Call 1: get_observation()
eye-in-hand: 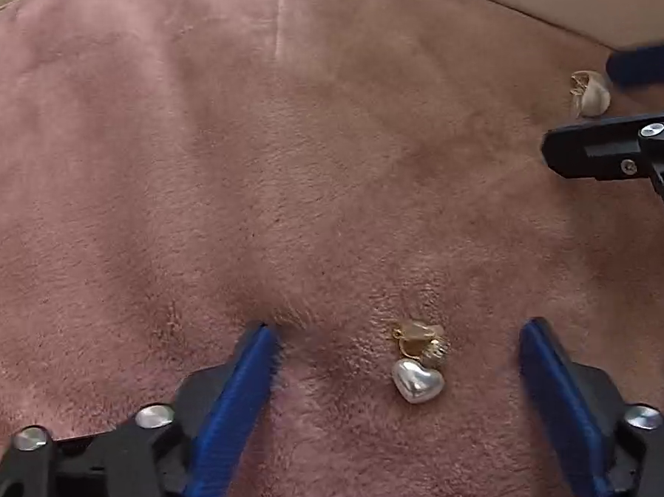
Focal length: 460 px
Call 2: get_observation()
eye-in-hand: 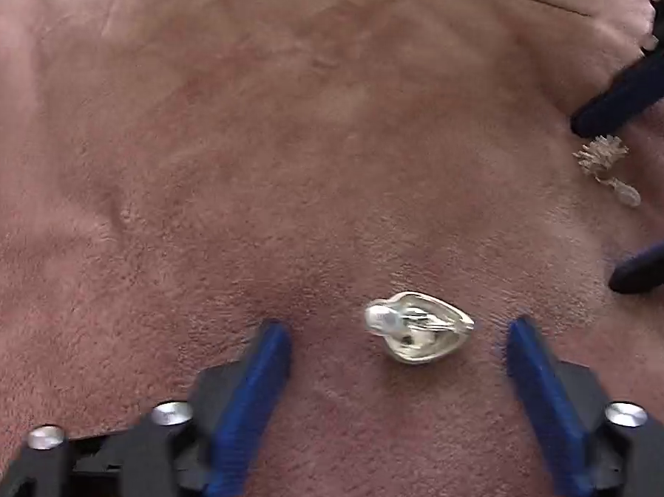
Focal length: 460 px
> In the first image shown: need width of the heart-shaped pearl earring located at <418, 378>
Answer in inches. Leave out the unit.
0.5
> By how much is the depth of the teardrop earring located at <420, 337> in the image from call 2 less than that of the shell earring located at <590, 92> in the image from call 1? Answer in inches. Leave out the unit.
2.4
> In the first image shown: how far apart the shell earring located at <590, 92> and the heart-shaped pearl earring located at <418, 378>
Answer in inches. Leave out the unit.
5.3
